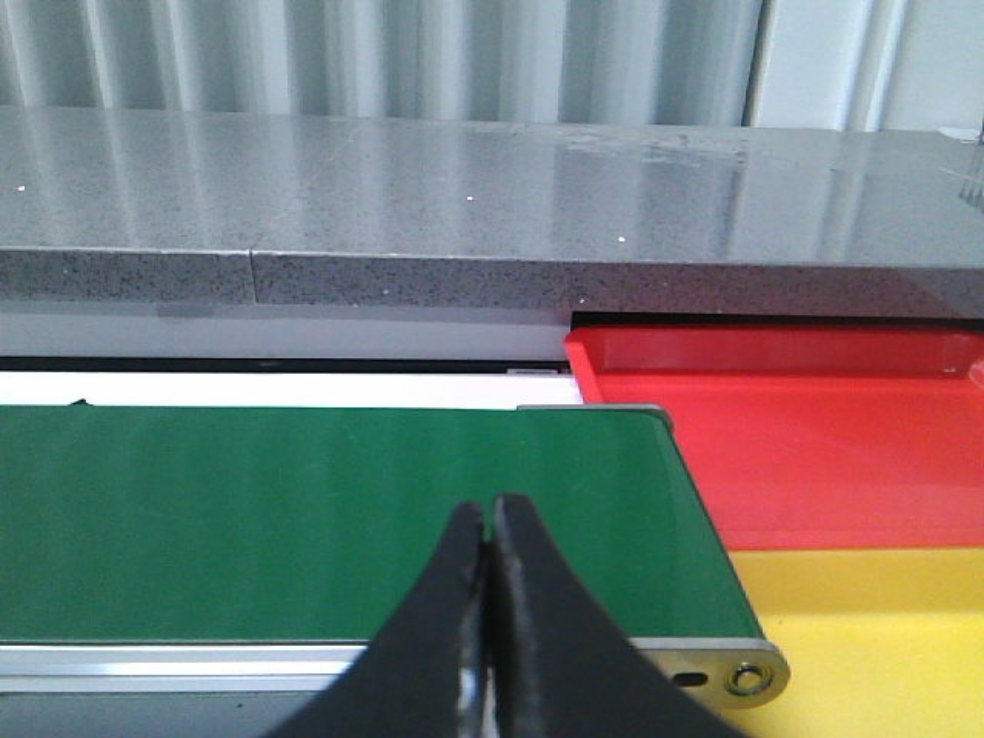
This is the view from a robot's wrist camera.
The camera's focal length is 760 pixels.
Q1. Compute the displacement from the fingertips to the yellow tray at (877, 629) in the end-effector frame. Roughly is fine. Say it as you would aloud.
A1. one hundred seventy millimetres right, one hundred sixty-five millimetres down and one hundred seventy-nine millimetres forward

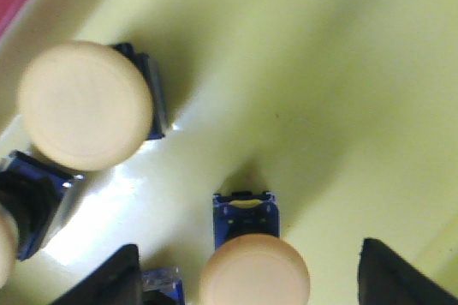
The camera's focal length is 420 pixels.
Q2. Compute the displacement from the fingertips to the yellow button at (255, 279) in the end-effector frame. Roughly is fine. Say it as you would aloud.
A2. one millimetre left, eighteen millimetres down and twenty-two millimetres forward

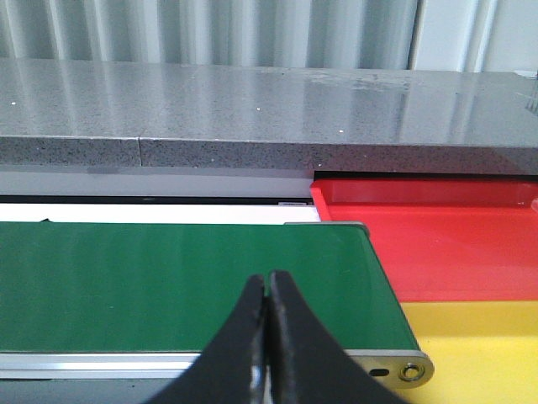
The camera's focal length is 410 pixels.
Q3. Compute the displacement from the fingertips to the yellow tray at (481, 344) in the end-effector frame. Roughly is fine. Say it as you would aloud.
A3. one hundred seventy-one millimetres right, one hundred sixty-six millimetres down and one hundred eighty millimetres forward

